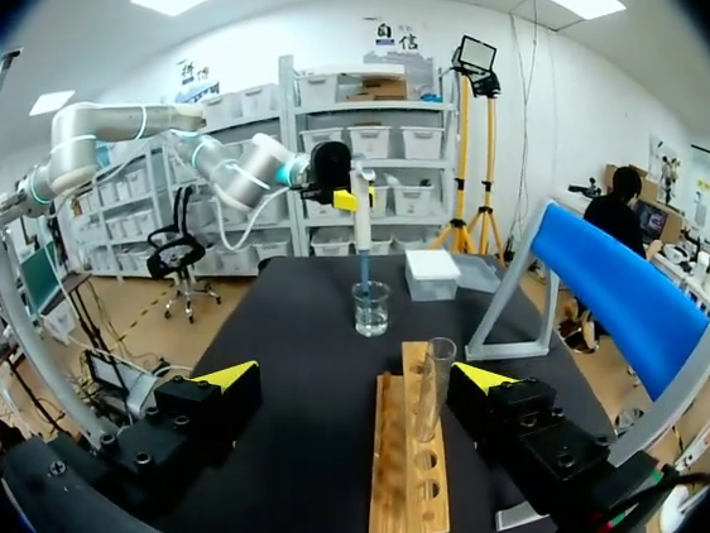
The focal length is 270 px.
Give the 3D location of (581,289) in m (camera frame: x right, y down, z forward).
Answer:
(0.218, 0.021, 0.187)

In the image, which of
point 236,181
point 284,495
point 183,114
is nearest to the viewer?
point 284,495

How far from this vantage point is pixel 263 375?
0.39 m

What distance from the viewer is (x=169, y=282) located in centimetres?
230.9

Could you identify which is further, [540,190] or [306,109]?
[540,190]

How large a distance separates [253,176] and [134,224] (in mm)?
2581

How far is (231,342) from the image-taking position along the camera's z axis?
1.506 feet

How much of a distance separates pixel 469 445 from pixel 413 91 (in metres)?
2.38

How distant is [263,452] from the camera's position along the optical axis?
265 mm

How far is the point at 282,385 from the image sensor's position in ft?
1.22

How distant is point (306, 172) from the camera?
0.49m

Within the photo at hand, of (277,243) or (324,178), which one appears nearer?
(324,178)

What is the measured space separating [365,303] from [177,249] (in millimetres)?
1752

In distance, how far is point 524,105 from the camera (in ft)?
5.66

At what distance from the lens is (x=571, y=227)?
217 millimetres

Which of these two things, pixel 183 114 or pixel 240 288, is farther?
pixel 240 288

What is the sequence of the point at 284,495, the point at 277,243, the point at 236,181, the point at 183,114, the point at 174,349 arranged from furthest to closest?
the point at 277,243 → the point at 174,349 → the point at 183,114 → the point at 236,181 → the point at 284,495

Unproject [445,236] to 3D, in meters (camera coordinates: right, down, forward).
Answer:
(0.640, -0.213, 1.813)

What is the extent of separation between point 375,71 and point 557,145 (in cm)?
194.1

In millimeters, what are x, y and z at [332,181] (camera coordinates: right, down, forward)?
(-38, -148, 447)

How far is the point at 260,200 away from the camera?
550 millimetres

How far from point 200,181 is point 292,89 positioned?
1.01 m

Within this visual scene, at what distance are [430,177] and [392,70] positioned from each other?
37.82 inches
